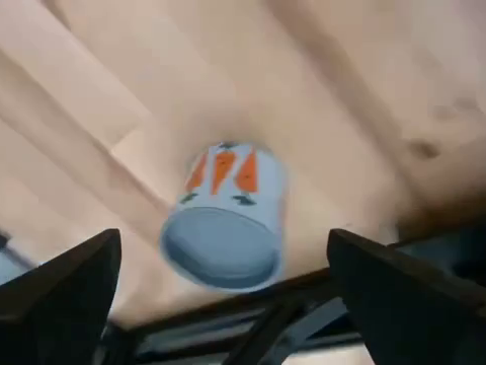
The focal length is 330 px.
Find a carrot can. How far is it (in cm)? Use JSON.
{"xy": [222, 237], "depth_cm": 16.5}
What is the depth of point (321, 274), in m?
0.238
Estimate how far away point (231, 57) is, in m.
0.157
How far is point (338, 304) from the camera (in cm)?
20.9
